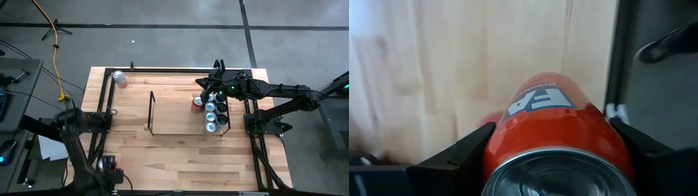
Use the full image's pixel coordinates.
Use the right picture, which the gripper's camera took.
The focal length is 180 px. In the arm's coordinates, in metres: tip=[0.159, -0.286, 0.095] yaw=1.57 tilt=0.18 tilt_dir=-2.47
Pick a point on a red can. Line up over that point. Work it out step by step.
Red can: pixel (556, 131)
Going straight down, the gripper lands at: (540, 130)
Error right in the image ~ 0.007 m
Error up in the image ~ 0.020 m
Image right, in the arm's axes = (cos(yaw), sin(yaw)) = (cos(1.57), sin(1.57)) = (0.001, 1.000)
Image up, in the arm's axes = (-sin(yaw), cos(yaw)) = (-1.000, 0.001)
Move = error right * image right + error up * image up = 0.007 * (0.001, 1.000) + 0.020 * (-1.000, 0.001) = (-0.020, 0.007) m
Goal = tip + move = (0.159, -0.286) + (-0.020, 0.007) = (0.139, -0.279) m
Distance to move = sqrt((-0.020)**2 + 0.007**2) = 0.021 m
Lined up to begin with (within 0.02 m)? 0.021 >= 0.02, so no
